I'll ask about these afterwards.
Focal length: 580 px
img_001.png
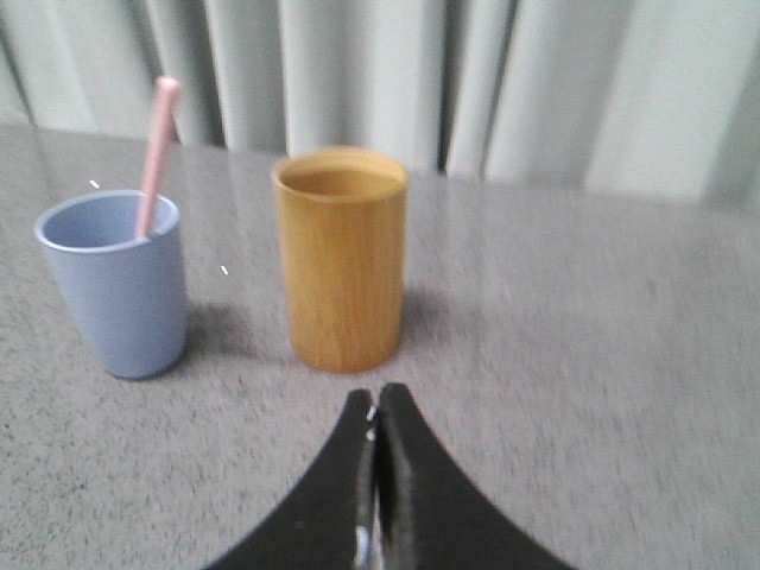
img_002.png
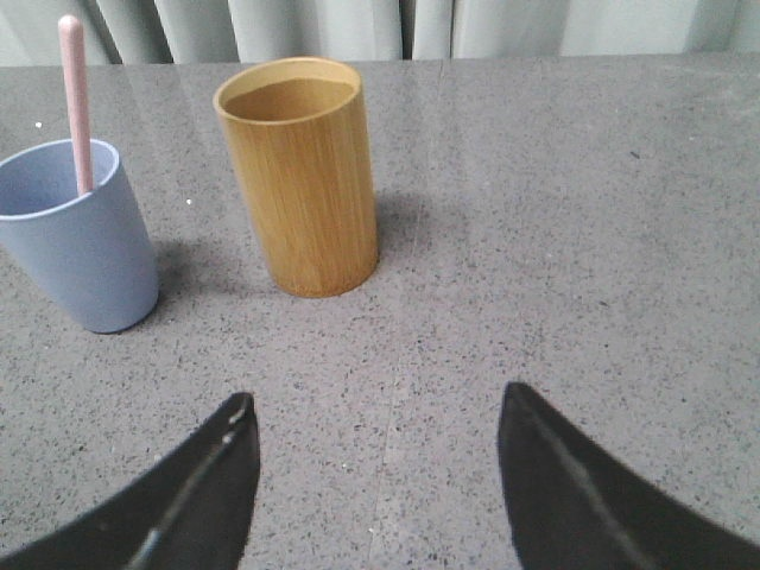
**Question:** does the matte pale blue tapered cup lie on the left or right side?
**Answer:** Left.

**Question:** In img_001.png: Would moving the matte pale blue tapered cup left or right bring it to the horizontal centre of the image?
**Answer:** Right.

